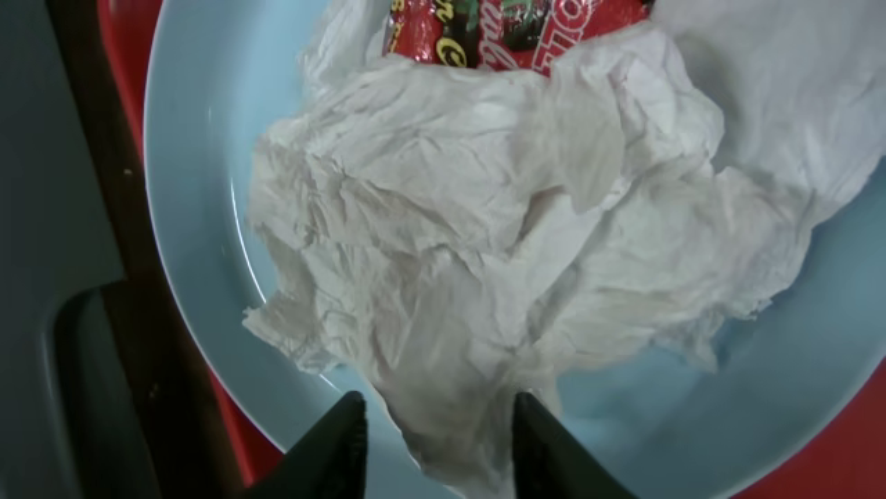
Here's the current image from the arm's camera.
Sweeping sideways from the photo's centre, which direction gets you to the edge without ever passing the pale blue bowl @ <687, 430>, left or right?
left

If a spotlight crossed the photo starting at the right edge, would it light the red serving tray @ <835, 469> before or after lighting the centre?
before

